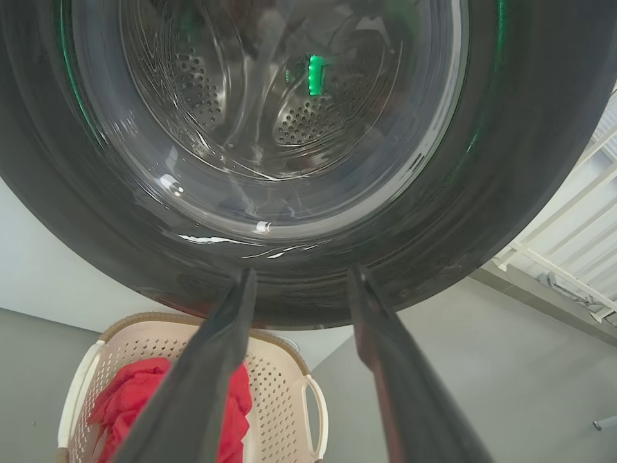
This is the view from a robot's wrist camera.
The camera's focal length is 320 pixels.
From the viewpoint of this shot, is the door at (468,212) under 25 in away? yes
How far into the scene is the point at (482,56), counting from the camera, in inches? Estimated at 9.6 in.
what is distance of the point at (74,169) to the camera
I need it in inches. Somewhere near 10.0 in.
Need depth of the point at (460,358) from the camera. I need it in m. About 0.952 m from the camera.
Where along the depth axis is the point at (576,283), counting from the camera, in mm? Maybe 1720 mm.
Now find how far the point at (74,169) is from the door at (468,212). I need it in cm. Approximately 35.0 cm.
